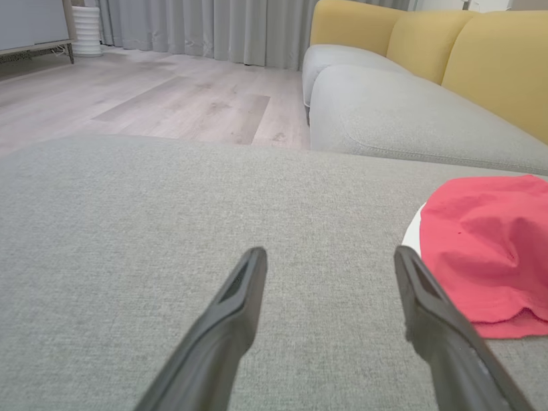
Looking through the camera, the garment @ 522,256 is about 19.9 centimeters away.
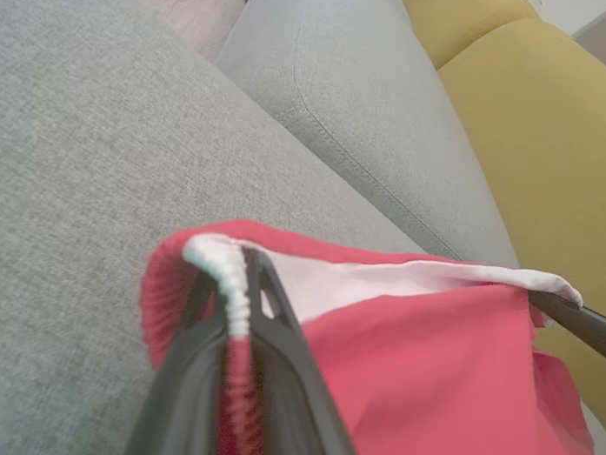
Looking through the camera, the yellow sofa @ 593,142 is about 90.3 centimeters away.
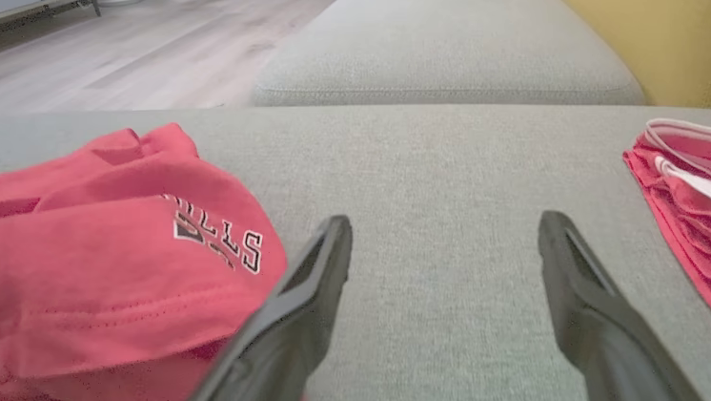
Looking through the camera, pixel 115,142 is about 28.5 centimeters away.
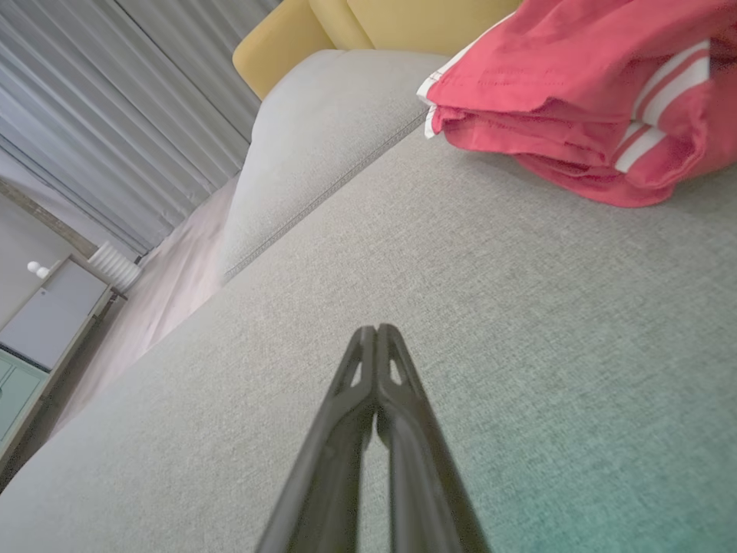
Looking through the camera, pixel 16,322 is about 206.6 centimeters away.
